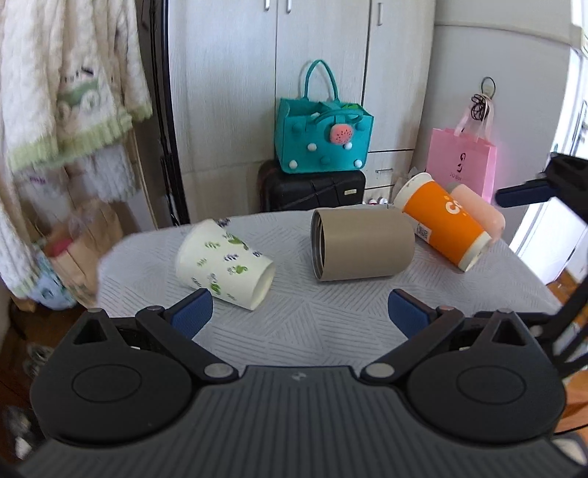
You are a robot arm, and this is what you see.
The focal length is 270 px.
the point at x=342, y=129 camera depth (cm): 74.8
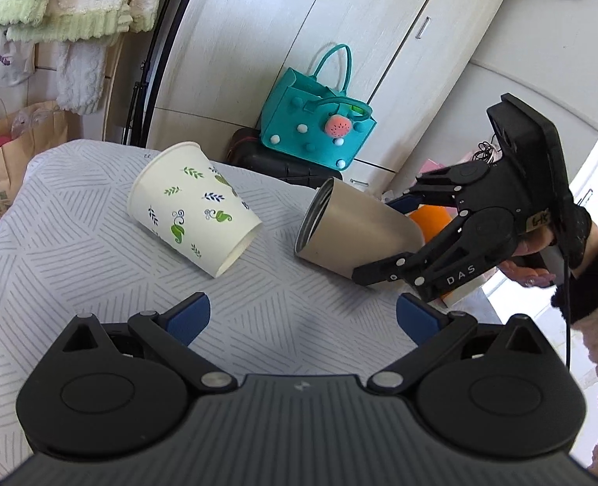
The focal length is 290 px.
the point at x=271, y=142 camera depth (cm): 76.5
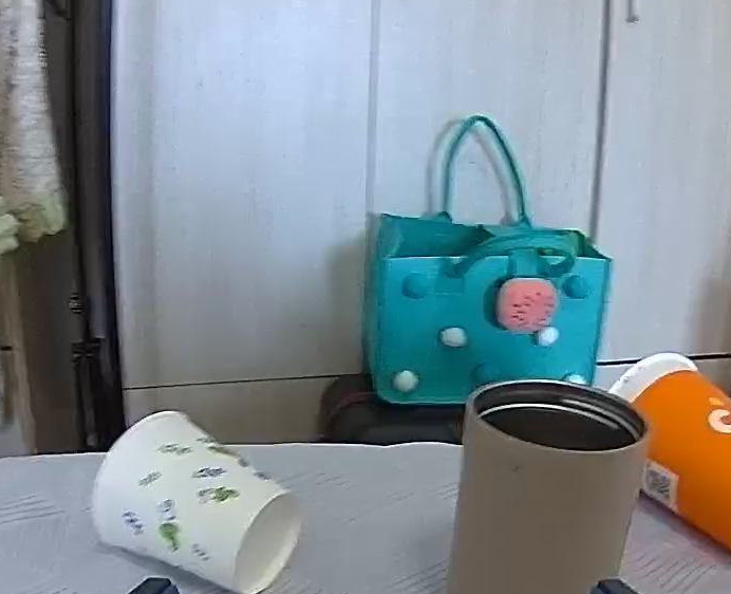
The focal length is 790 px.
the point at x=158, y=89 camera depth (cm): 97.4
